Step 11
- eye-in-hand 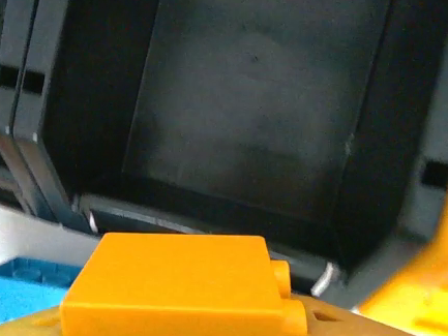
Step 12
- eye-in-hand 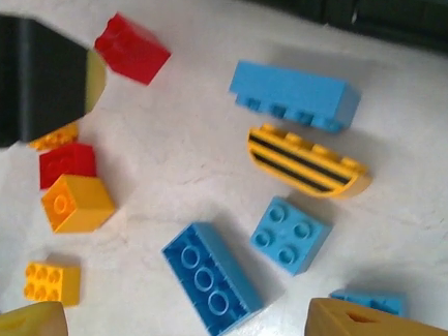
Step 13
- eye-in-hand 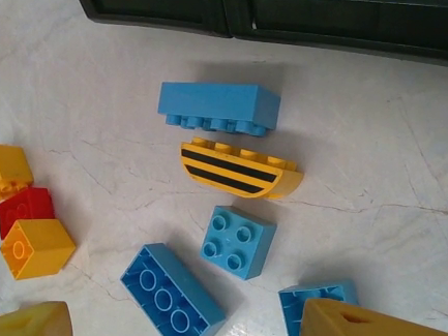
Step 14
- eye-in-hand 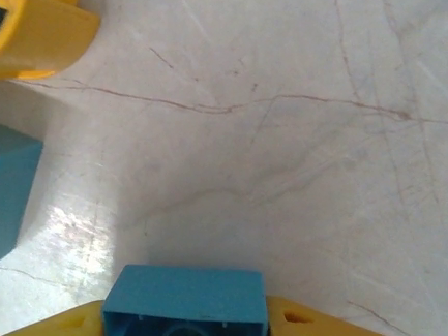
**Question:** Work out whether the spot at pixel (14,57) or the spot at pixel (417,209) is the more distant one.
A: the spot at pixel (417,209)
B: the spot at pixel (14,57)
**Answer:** A

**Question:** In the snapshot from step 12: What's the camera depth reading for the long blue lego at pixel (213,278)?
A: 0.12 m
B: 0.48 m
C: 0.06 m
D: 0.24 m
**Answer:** D

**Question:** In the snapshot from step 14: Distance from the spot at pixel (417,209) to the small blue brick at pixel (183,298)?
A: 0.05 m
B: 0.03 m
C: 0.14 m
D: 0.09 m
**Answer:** A

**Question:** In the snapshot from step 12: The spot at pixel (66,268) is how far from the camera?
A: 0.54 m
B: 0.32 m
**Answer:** B

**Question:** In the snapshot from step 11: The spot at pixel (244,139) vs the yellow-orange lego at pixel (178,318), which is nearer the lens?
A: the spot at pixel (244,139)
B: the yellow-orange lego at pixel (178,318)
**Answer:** B

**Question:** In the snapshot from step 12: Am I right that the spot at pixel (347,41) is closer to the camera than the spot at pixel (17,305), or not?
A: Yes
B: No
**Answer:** A

